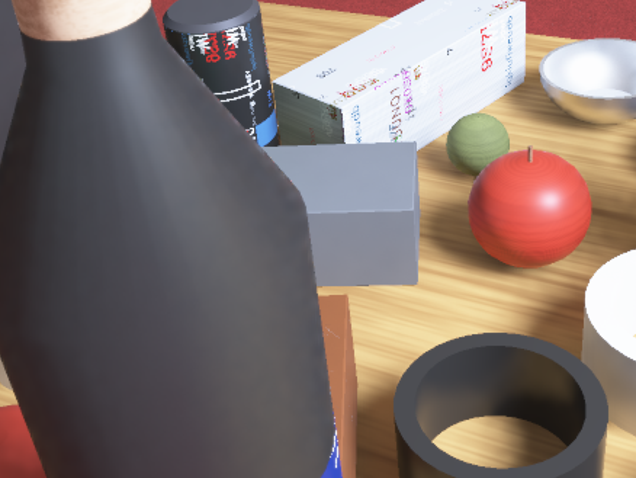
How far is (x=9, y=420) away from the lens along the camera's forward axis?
0.44 m

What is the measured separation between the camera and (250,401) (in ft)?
0.82

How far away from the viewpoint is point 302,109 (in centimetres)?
68.2

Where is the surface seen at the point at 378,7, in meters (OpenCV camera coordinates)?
(0.166, -0.637, 2.764)

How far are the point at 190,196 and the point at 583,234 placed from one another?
0.40m

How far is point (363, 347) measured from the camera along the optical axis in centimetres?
56.3

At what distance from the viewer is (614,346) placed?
47.5 centimetres

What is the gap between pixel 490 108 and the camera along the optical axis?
2.512 ft

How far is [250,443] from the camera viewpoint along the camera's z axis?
0.26 meters

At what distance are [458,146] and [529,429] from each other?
0.23 meters

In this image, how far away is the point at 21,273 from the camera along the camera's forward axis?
23.3 centimetres

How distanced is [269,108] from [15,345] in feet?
1.57

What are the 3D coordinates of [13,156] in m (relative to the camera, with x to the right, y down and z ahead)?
(-0.071, -0.019, 0.233)

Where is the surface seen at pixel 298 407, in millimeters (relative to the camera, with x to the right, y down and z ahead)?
(-5, 45, 268)

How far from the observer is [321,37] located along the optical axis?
901 mm
